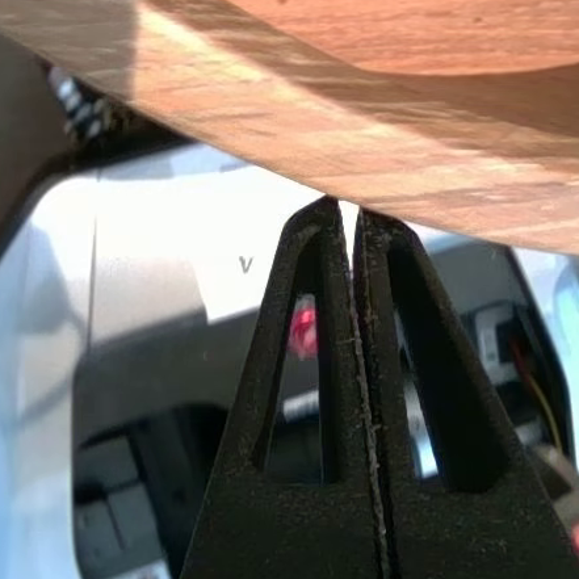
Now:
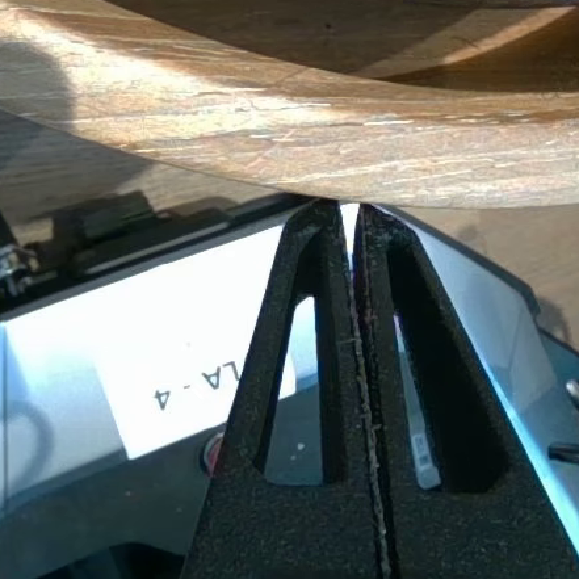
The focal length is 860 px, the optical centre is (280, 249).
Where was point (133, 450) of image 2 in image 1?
[213, 313]
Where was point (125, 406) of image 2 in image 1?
[207, 270]
